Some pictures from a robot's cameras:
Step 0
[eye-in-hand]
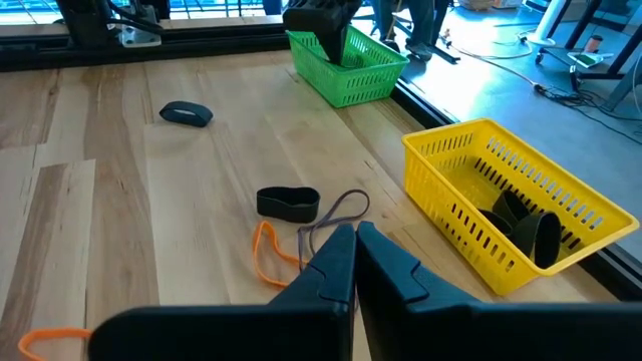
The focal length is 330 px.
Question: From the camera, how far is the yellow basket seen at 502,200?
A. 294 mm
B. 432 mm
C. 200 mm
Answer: A

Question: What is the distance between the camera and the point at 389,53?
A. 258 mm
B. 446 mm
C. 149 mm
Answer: B

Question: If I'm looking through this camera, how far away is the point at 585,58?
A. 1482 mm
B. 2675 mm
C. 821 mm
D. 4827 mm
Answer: B

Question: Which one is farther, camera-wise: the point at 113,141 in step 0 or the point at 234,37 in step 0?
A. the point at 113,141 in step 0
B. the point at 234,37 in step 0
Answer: B

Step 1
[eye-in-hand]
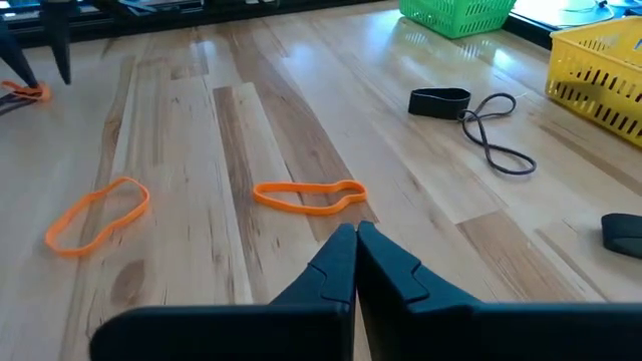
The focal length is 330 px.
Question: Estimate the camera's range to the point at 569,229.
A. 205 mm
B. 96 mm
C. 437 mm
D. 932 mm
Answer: A

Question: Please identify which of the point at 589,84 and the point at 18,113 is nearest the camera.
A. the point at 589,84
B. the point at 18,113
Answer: A

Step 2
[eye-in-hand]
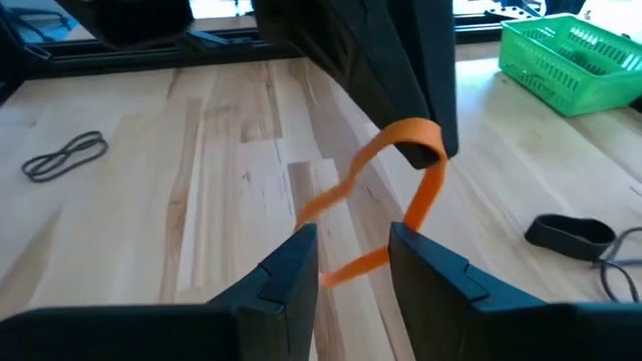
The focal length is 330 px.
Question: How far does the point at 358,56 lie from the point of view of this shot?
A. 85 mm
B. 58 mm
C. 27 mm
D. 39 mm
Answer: A

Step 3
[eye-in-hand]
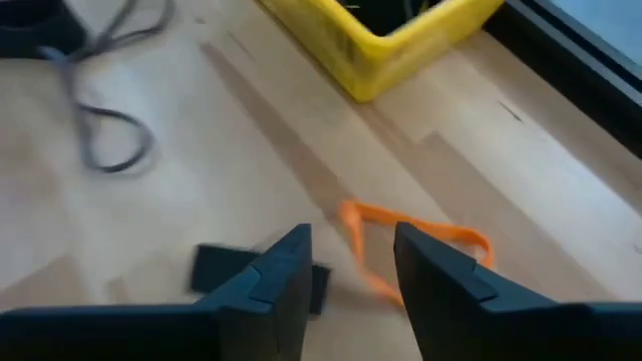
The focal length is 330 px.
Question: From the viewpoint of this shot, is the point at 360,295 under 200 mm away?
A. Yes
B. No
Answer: A

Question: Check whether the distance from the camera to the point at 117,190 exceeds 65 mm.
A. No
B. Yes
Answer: B

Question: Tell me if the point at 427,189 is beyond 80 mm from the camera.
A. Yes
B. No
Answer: A

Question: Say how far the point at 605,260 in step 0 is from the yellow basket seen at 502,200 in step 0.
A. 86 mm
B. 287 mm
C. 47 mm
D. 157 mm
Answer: A

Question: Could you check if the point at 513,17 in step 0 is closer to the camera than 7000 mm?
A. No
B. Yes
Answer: B

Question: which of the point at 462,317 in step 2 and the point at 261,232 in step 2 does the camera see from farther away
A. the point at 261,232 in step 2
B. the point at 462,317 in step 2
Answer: A

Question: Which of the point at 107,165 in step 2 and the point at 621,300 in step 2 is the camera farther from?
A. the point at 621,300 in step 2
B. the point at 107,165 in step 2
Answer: B

